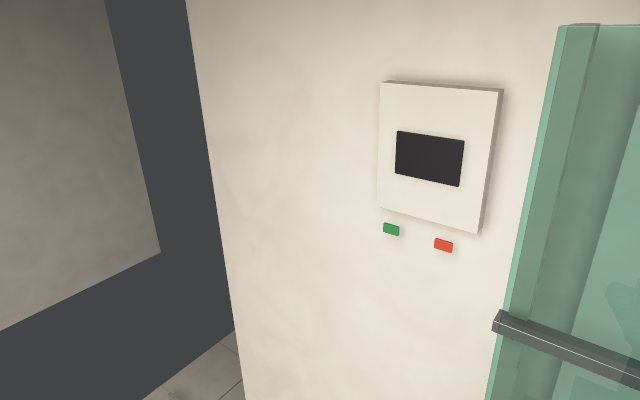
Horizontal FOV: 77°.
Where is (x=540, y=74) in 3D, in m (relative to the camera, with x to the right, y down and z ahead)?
(0.473, -0.269, 0.869)

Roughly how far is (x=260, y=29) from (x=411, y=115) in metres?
0.606

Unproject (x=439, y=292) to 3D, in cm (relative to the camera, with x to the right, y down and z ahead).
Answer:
(36.4, 28.2, 123.2)

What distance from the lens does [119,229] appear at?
188.23 inches

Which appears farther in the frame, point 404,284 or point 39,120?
point 39,120

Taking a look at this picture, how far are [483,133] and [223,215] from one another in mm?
1218

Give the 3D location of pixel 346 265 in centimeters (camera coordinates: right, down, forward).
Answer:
(9.4, 23.3, 144.2)

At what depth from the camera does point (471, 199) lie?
1017mm

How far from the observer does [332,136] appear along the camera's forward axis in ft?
4.193

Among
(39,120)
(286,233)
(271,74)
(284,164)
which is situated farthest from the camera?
(39,120)

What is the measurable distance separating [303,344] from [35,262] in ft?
12.121

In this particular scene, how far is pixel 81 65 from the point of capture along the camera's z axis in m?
4.052

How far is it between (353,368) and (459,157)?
1.026 m

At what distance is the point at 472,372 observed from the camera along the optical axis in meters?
1.261

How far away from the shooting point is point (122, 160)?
4.613m

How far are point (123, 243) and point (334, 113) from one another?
4419mm

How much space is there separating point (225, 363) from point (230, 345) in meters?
0.214

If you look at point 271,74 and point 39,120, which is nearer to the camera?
point 271,74

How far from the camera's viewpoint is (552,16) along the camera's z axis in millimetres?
821

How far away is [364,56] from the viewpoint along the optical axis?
1.112 m

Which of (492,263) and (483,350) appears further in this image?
(483,350)

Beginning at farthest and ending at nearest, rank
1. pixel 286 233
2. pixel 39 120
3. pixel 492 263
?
pixel 39 120 > pixel 286 233 > pixel 492 263

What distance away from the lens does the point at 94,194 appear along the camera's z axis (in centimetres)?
445.4
